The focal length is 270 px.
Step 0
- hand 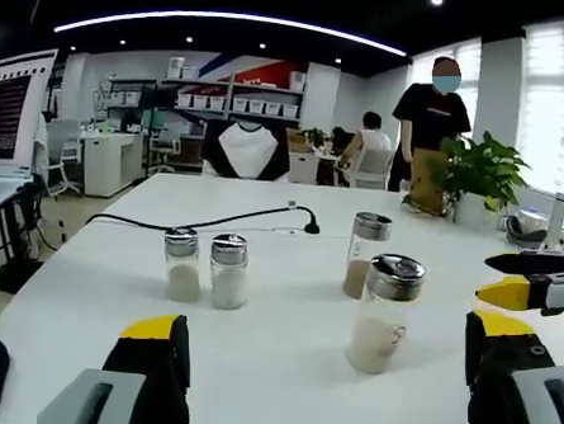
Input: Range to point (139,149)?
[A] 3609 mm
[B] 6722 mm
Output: [A]
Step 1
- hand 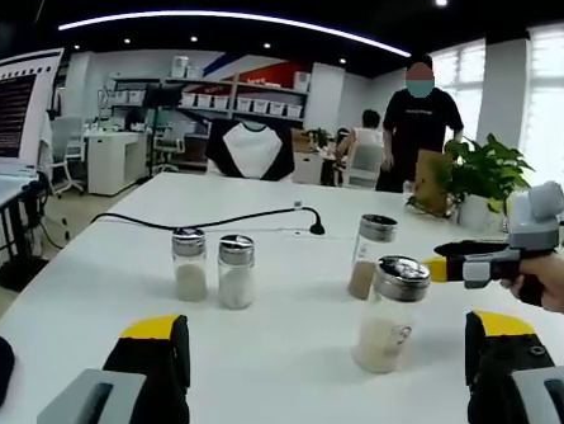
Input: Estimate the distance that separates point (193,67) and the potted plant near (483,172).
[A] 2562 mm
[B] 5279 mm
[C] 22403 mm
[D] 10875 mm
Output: [B]
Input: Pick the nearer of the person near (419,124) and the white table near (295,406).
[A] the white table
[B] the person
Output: [A]
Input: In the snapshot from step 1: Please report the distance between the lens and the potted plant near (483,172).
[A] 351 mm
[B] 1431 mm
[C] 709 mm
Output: [C]
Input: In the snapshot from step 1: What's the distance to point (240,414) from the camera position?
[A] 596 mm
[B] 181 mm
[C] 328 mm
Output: [B]
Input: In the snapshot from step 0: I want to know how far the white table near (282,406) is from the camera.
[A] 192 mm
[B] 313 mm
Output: [A]
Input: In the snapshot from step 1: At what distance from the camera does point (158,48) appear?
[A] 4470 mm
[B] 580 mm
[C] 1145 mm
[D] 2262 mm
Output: [A]
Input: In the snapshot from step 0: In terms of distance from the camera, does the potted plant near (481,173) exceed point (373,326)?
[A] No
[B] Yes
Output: [B]
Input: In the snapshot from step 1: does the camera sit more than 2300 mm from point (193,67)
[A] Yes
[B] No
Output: [A]
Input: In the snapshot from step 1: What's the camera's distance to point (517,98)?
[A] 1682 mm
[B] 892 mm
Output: [A]
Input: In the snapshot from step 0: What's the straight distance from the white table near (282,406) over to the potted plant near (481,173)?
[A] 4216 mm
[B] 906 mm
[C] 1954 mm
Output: [B]
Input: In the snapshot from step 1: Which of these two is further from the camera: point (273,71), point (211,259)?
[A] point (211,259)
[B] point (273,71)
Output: [B]
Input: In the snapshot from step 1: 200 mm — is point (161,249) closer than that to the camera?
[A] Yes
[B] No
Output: [B]
